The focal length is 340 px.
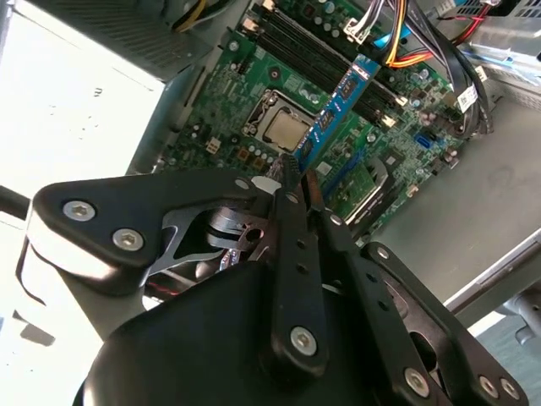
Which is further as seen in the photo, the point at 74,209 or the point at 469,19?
the point at 469,19

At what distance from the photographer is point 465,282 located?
26.2cm

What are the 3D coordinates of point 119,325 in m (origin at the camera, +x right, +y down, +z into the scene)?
(-0.031, 0.026, 0.068)

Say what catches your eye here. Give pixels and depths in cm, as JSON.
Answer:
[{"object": "ram", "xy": [338, 105], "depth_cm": 15.4}, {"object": "CPU socket", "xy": [283, 127], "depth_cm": 32.6}]

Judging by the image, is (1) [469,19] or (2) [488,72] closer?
(1) [469,19]

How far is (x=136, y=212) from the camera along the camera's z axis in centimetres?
8.2

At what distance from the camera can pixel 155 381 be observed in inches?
2.12

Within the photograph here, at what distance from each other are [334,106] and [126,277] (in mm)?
120

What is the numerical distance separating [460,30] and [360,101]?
94 mm

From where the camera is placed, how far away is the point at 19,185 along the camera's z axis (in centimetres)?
20.7

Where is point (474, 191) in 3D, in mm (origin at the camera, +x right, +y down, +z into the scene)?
(184, -8, 298)

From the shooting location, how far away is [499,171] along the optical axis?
0.934ft

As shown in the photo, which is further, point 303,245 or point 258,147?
point 258,147

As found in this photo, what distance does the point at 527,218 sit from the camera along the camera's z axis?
9.58 inches

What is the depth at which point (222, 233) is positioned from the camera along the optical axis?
11.5 cm

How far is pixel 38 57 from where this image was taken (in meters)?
0.169

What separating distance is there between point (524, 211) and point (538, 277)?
0.056 metres

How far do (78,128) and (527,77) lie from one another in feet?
0.893
